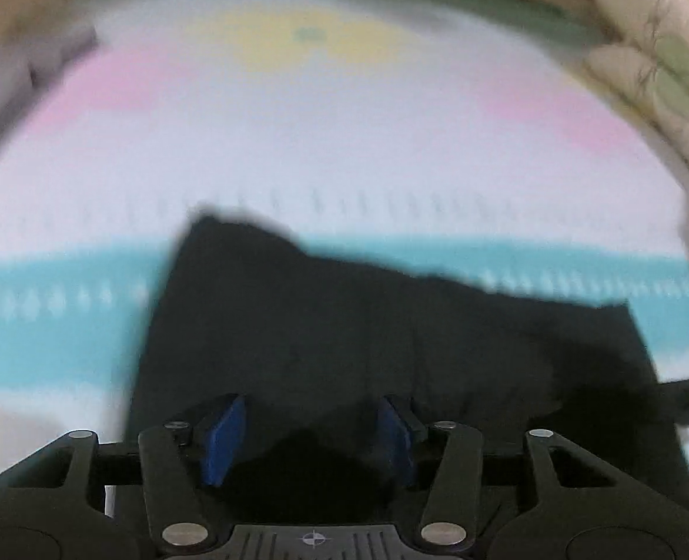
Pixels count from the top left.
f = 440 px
Point 196,40 appears at a camera distance of 47 centimeters.
From point 233,42 to point 608,272 it is 49 centimeters.
The 3D distance between point 519,198 and point 370,204 comes to 14 centimeters.
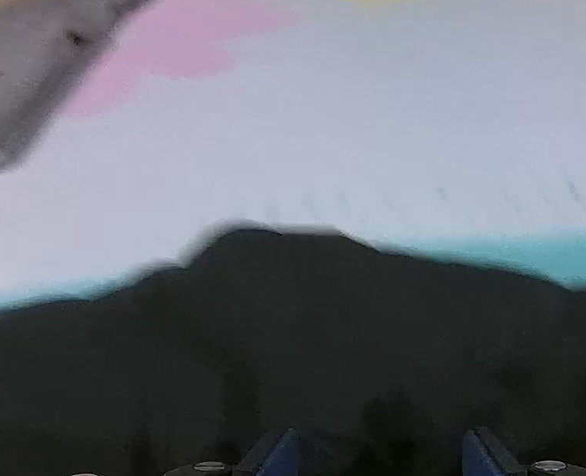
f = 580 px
Point 523,282 appears at a camera distance of 22 centimeters.
From point 64,173 to point 523,282 it is 31 centimeters.
The 3D distance between point 516,43 and point 397,25 comes to 10 centimeters.
